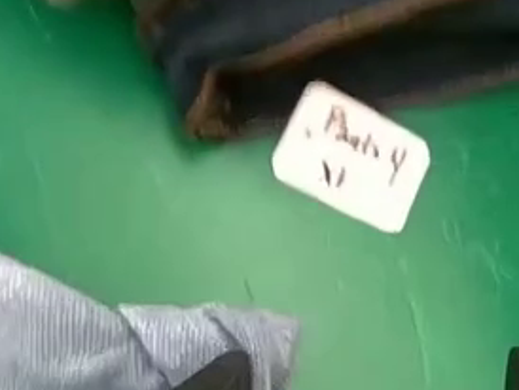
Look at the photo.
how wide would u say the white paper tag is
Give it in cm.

approx. 5.1 cm

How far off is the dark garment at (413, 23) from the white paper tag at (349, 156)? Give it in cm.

approx. 4.7 cm

